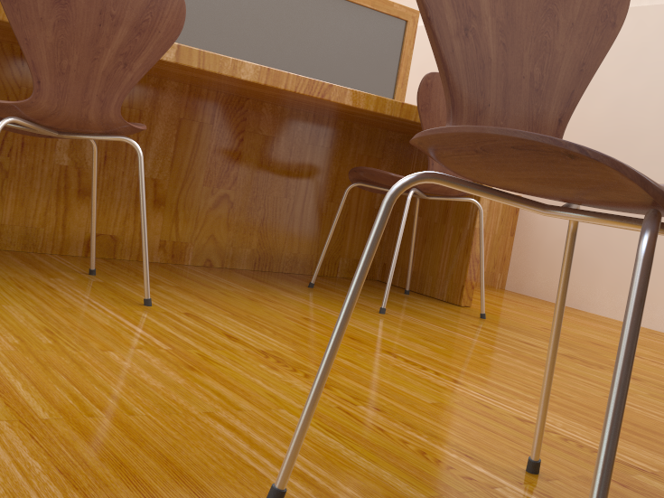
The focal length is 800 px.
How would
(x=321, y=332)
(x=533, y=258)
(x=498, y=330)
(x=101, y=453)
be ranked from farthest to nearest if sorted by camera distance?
(x=533, y=258) → (x=498, y=330) → (x=321, y=332) → (x=101, y=453)

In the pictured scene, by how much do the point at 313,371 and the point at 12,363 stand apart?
50 cm

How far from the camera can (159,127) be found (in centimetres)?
243

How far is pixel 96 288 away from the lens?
6.16ft

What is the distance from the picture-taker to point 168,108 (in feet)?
7.98

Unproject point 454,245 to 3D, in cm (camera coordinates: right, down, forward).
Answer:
(42, -1, 271)

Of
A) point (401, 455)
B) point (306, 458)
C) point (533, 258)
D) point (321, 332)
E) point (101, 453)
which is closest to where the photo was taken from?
point (101, 453)

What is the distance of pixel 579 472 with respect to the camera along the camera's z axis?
43.4 inches

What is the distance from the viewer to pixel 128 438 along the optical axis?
0.95 meters

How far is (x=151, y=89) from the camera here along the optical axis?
2.39 meters

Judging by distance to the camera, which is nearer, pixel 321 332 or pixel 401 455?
pixel 401 455

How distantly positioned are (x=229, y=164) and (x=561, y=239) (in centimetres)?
148

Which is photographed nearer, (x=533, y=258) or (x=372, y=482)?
(x=372, y=482)

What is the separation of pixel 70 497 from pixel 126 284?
1.28 metres

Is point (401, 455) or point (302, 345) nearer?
point (401, 455)

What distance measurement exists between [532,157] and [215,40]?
2059mm

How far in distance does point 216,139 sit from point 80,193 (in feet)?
1.51

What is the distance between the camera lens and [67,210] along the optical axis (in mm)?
2307

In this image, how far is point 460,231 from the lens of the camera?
2.69m

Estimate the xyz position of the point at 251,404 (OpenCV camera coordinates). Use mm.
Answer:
(-116, 224, 1164)

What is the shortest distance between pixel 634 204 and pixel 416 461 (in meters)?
0.50

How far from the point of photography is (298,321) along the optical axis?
1895mm

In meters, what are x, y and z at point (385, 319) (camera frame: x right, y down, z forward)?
(0.14, 0.19, 2.14)
